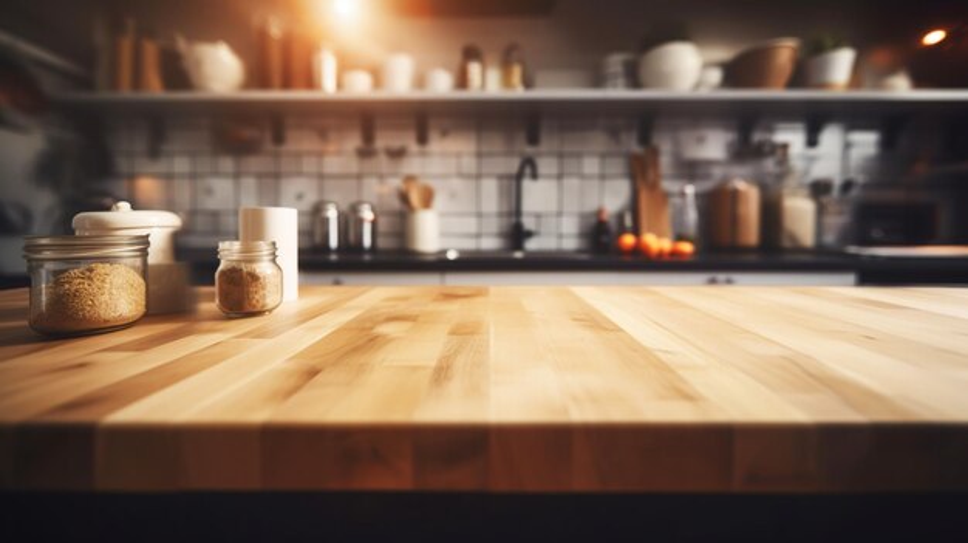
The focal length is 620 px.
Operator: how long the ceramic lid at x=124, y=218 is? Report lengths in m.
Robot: 0.108
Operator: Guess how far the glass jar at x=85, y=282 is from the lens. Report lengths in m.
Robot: 0.531
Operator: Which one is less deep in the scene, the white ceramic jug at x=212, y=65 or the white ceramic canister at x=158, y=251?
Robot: white ceramic canister
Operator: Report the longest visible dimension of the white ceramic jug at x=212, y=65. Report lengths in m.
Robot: 0.233
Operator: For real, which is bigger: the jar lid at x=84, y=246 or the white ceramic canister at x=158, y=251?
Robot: white ceramic canister
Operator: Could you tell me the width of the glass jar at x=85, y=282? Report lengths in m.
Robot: 0.100
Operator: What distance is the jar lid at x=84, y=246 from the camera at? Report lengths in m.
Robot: 0.531
